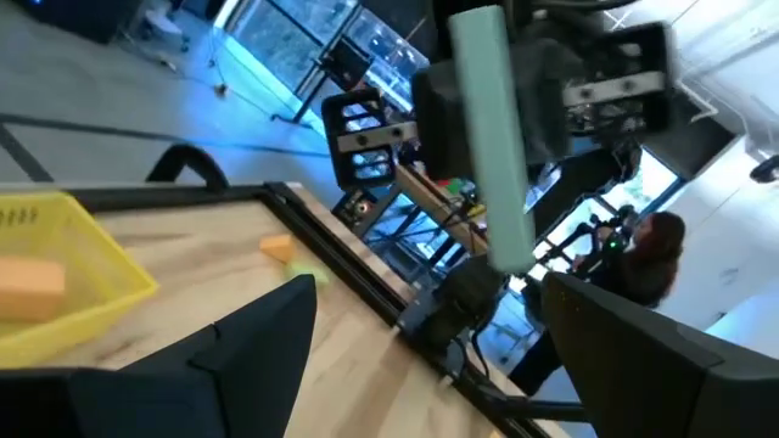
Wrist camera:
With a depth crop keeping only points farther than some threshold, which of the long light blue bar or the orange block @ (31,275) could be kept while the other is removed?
the orange block

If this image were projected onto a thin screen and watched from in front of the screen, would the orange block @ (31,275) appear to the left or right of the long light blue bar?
left

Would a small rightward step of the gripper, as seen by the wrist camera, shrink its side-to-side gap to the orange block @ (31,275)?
no

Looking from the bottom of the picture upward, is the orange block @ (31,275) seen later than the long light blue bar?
no

